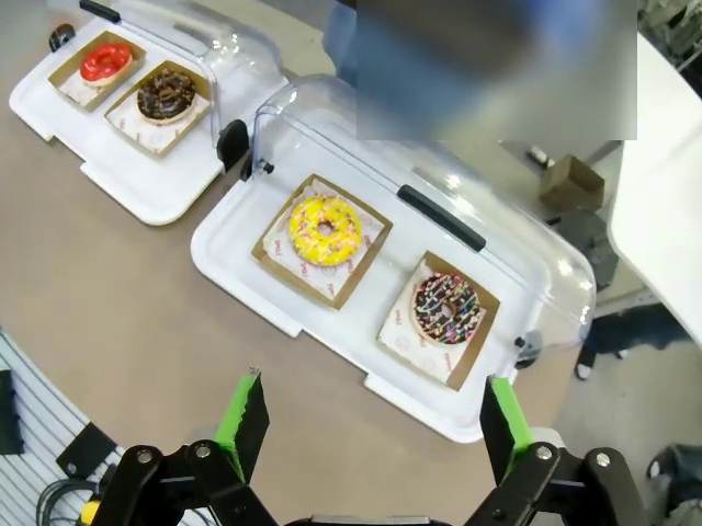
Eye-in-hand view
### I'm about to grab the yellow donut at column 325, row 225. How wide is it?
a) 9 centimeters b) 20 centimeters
a

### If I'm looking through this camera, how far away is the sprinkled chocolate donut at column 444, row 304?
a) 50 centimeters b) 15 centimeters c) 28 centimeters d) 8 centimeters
a

